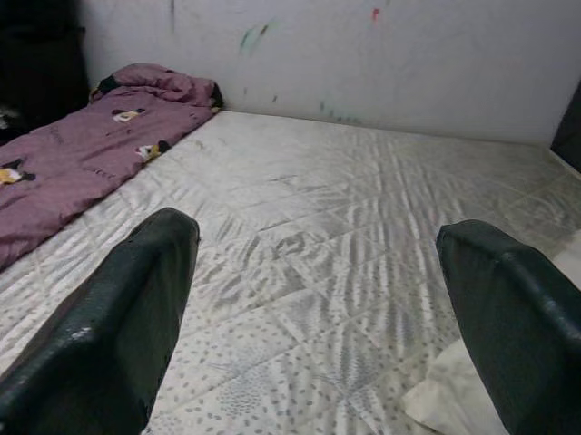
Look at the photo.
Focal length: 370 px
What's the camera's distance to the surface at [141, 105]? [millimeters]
It's roughly 1342 millimeters from the lens.

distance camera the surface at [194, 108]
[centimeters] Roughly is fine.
Close to 135 centimeters.

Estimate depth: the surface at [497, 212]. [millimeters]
It's 928 millimeters away.

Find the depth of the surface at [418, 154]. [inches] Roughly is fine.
Roughly 48 inches.

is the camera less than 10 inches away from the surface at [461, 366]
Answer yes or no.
no

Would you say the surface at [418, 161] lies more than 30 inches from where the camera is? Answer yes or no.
yes

